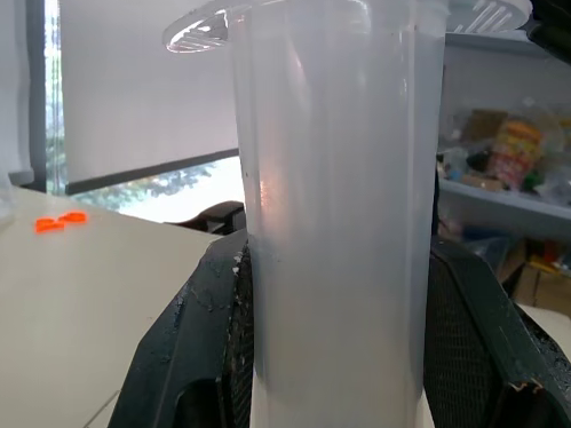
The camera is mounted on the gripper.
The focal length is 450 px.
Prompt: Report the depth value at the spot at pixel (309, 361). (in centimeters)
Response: 8.1

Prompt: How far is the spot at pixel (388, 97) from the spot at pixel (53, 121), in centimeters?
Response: 98.8

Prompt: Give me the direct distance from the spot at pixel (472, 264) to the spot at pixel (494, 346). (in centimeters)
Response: 1.7

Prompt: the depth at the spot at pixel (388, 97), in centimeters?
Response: 7.0

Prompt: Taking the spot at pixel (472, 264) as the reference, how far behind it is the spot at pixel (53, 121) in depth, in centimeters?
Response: 83.7

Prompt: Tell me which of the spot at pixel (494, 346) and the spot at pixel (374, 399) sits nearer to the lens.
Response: spot at pixel (494, 346)

